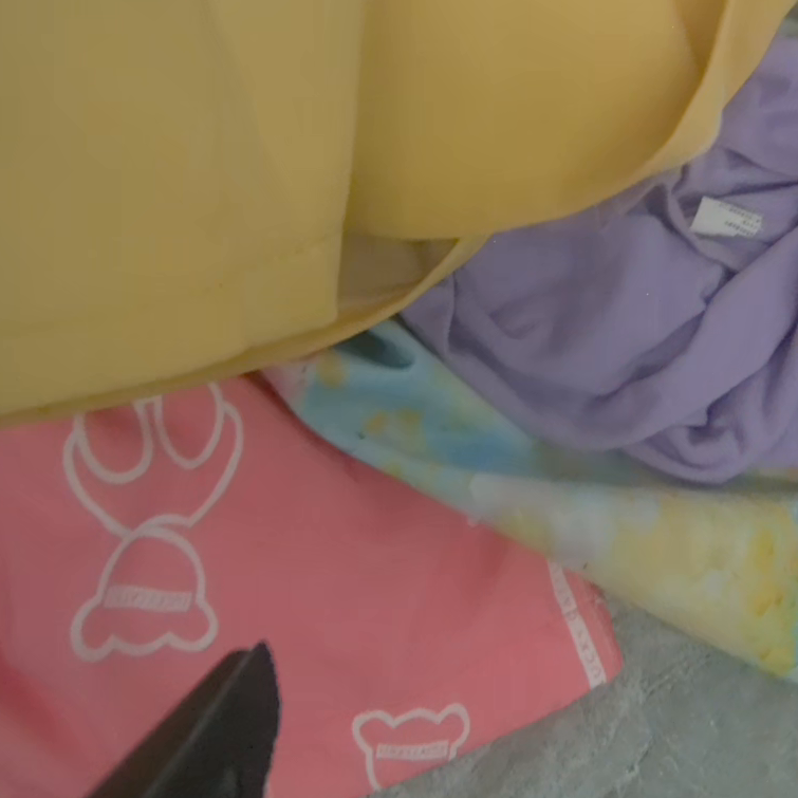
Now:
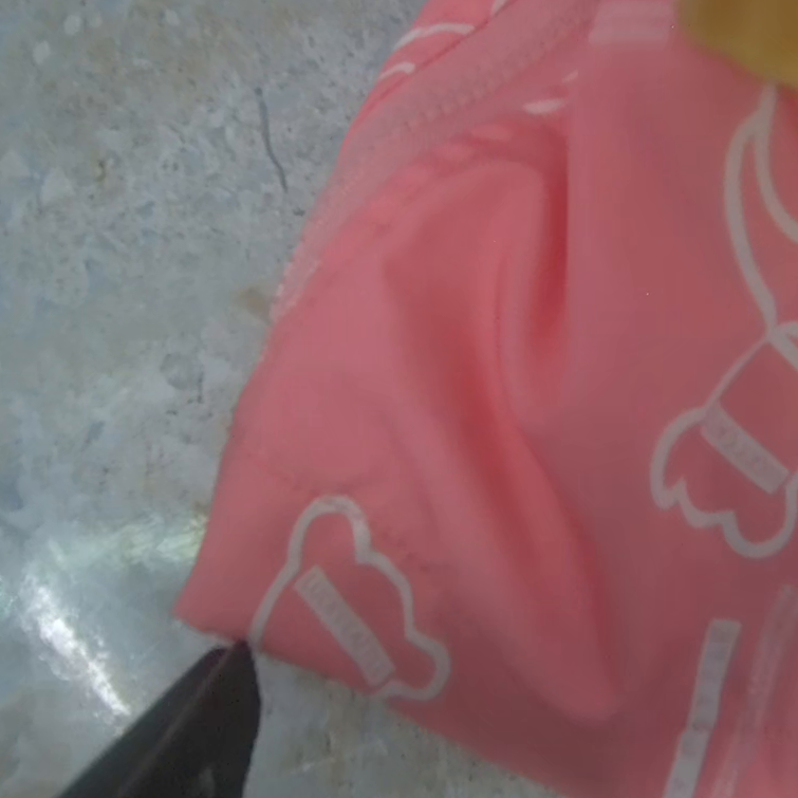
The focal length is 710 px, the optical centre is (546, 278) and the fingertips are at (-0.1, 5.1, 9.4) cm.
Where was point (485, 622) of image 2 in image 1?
[44, 782]
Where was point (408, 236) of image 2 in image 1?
out of view
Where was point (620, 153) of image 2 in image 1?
[15, 482]
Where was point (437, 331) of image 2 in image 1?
out of view
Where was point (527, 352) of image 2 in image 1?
[3, 617]
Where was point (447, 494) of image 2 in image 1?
out of view
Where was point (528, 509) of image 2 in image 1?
[36, 704]
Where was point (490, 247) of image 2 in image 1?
out of view
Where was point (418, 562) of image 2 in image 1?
out of view
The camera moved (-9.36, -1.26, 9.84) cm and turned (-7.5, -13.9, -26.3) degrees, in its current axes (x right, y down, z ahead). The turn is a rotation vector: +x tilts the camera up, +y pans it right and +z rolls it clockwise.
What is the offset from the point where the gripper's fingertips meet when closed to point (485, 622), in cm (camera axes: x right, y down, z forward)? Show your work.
In image 1: (44, 782)
Lens distortion: small
Corrected for the turn = (44, 782) rotated by (7.5, 13.9, 26.3) degrees = (170, 416)
Parallax in x = 170 - 485 = -315 px
Pixels from centre = 170 - 546 = -376 px
Depth = (focal length × move right - pixels from centre × move ahead) / parallax = (710 × (-9.36) - (-376) × 9.84) / (-315) = (-6645.6 - (-3699.84)) / (-315) = -2945.76 / (-315) = 9.4 cm
Right of the camera ≈ -0.8 cm
Down from the camera ≈ 4.2 cm
From the fingertips = (right, down, depth) - fingertips = (-0.8, 4.2, 9.4) - (-0.1, 5.1, 9.4) = (-0.7, -0.9, 0.0) cm
Would the fingertips close on that exact spot? yes
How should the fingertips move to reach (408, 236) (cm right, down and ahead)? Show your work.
In image 1: out of view, so can't triangulate
Depth by eye ≈ 10.5 cm
Right of the camera = (x - centre x) × depth / focal length = (408 - 546) × 10.5 / 710 = -2.0 cm
Down from the camera = (y - centre y) × depth / focal length = (236 - 278) × 10.5 / 710 = -0.6 cm
From the fingertips = (right, down, depth) - fingertips = (-2.0, -0.6, 10.5) - (-0.1, 5.1, 9.4) = (-1.9, -5.7, 1.1) cm
Would the fingertips close on that exact spot? no
